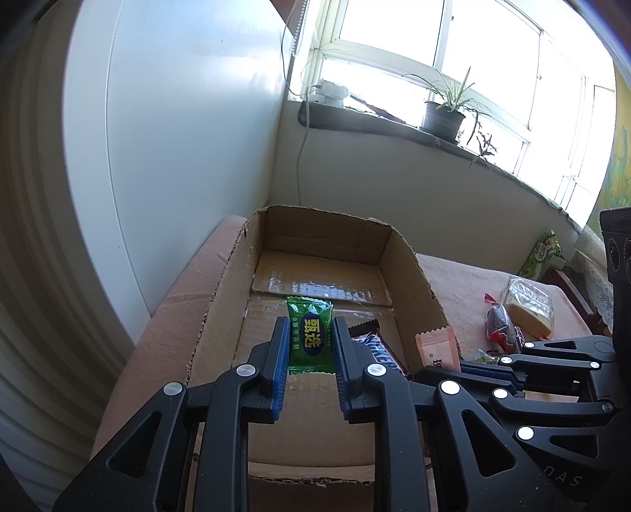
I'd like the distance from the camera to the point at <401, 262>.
Measured from the camera, the point at <401, 262> is 25.1cm away.
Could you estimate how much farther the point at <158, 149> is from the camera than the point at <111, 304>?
How much farther the point at <158, 149> is than the point at <111, 304> from the camera: 3.2cm.
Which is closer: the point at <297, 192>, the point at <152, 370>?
Out of the point at <297, 192> and the point at <152, 370>, closest to the camera is the point at <152, 370>.
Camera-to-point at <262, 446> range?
Looking through the camera, the point at <262, 446> is about 12.0cm away.
